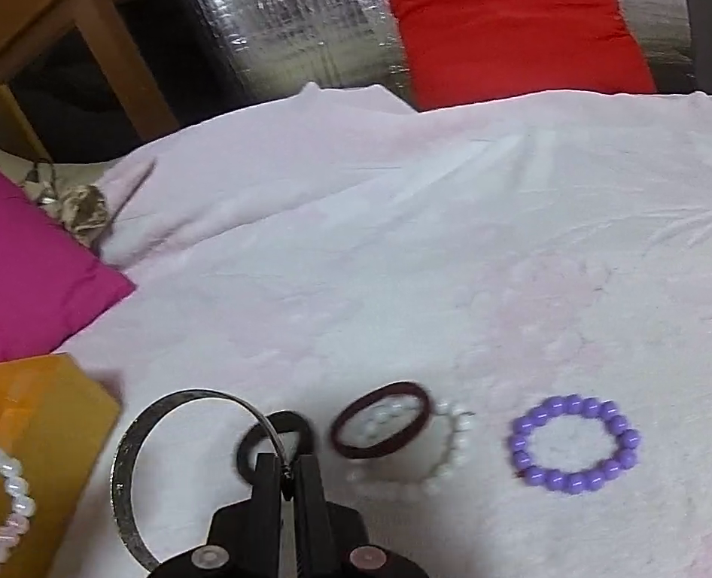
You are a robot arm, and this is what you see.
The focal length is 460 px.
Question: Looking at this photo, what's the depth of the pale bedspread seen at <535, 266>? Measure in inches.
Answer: 11.3 in

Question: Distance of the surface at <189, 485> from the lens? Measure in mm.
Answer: 232 mm

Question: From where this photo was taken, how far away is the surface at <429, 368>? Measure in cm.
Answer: 25.1 cm

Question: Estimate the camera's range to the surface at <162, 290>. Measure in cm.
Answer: 44.6 cm

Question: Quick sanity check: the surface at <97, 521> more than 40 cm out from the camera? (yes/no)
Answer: No

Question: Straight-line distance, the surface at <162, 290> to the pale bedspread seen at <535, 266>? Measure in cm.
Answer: 35.4 cm

